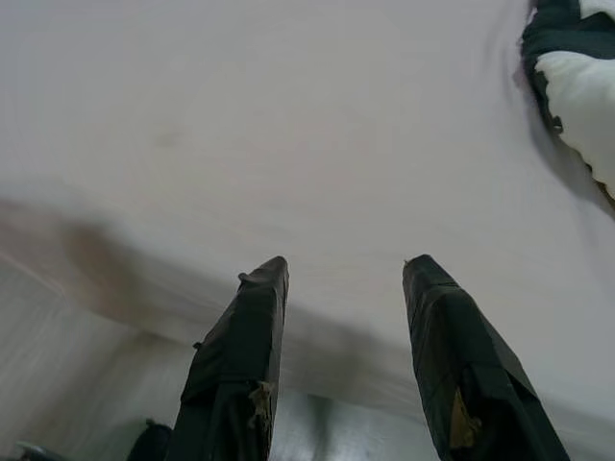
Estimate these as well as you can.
**So how far away from us is the point at (577, 77) in this picture, in meters?**
Approximately 0.312m

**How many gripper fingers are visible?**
There are two gripper fingers visible.

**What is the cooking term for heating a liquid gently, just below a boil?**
Simmering

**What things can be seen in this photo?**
Two dark gripper fingers, a pale surface, a dark green and white item

**what is distance of the surface at (438, 218) to the camera
Report lengths in meters.**
Approximately 0.314m

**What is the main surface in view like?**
A plain, pale, whitish surface

**Camera-to-surface at (441, 95) range, in meters?**
Approximately 0.379m

